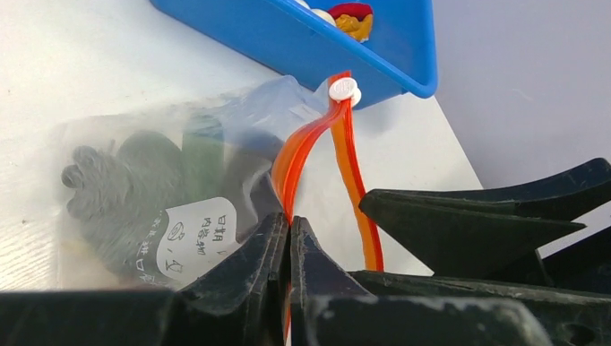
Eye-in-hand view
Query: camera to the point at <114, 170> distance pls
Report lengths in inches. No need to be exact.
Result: roughly 14 in
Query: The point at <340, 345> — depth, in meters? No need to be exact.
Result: roughly 0.03 m
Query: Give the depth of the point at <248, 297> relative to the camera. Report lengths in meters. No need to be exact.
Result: roughly 0.07 m
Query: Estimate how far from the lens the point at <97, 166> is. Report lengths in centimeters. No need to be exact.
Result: roughly 35 cm
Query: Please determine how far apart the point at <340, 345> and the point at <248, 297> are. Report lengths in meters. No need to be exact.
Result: roughly 0.05 m
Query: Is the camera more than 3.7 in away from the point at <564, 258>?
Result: yes
